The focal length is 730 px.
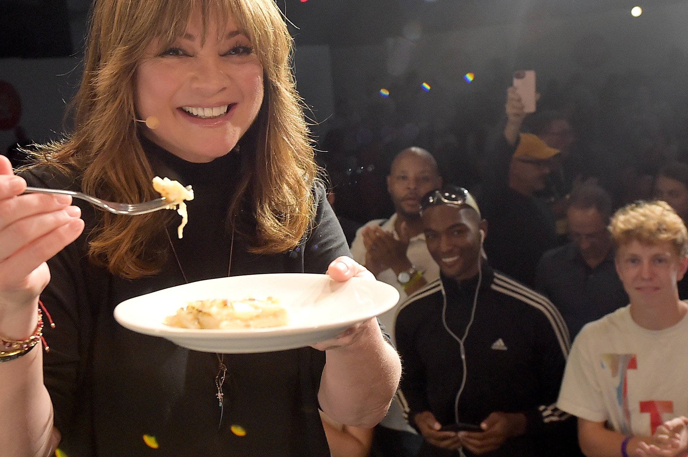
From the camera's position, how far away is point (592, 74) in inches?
97.1

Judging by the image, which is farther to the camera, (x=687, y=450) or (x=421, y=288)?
(x=421, y=288)

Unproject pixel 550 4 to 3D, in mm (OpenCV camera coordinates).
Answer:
(674, -739, 2540)

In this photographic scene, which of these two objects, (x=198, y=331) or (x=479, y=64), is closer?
(x=198, y=331)

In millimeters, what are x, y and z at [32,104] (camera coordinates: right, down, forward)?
(-1505, -603, 3410)

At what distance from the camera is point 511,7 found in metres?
2.57

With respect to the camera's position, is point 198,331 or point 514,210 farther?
point 514,210

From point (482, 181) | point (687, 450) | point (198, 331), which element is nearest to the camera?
point (198, 331)

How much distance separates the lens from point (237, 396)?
3.55ft

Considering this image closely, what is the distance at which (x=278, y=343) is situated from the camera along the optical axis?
0.79m

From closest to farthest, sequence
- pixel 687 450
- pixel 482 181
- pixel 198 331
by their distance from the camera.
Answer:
pixel 198 331, pixel 687 450, pixel 482 181

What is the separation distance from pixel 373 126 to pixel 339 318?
1966 mm

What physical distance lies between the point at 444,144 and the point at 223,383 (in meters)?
1.77

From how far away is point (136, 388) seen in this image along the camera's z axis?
102 cm

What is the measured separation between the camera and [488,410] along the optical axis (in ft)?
8.56

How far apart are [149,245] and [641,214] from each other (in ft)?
5.60

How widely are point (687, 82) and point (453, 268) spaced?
0.91 m

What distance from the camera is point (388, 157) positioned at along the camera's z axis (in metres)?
2.76

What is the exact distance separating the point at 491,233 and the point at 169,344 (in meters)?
1.76

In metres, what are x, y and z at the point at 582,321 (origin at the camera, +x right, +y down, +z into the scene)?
(0.76, 0.30, 2.43)

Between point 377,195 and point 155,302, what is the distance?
189 centimetres

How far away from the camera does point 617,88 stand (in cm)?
243

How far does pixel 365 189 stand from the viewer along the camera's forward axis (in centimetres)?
278
